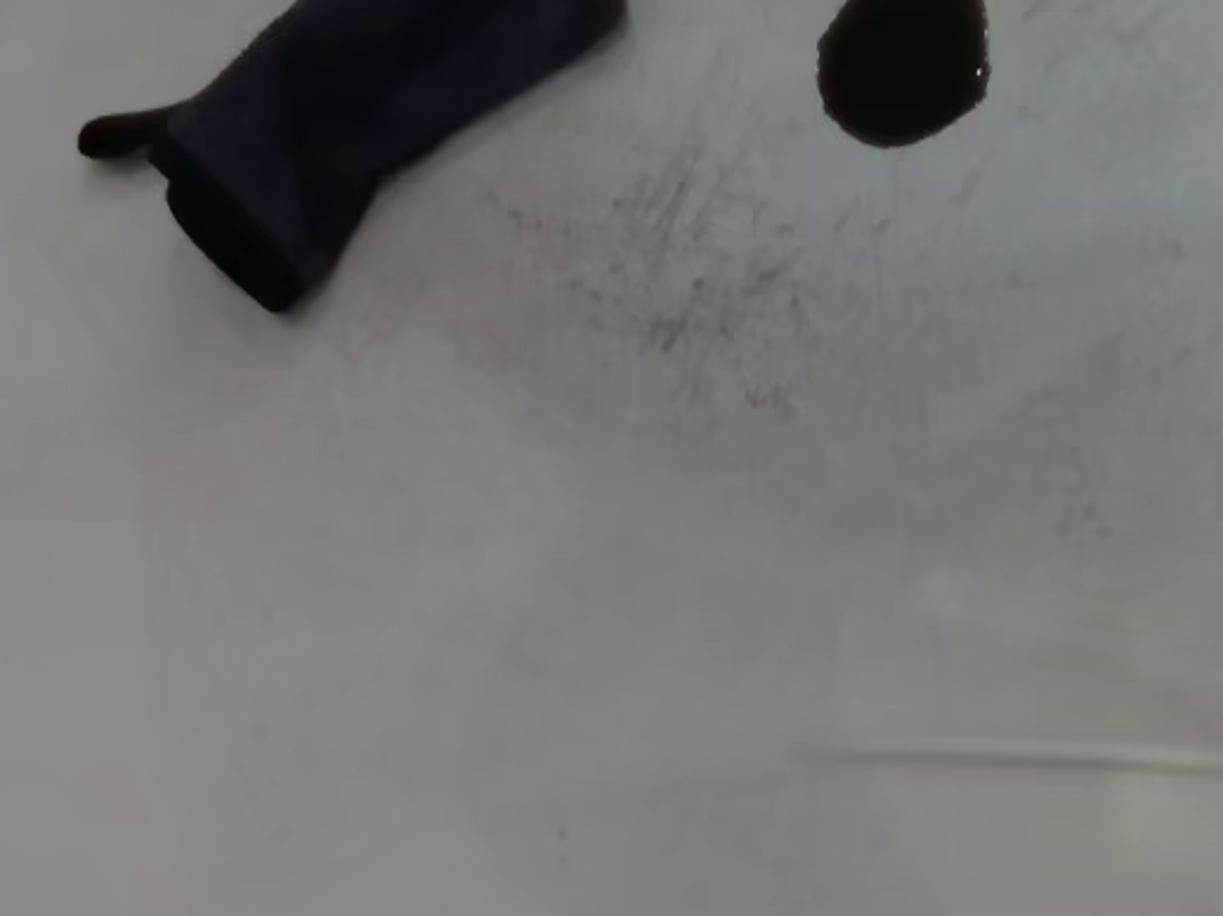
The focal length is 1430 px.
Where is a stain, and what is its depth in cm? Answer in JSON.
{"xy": [900, 50], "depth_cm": 27.8}
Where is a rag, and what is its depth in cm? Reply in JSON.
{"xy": [383, 60], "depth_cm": 32.0}
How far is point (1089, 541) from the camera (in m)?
0.231
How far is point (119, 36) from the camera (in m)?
0.400
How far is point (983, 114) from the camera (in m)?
0.265
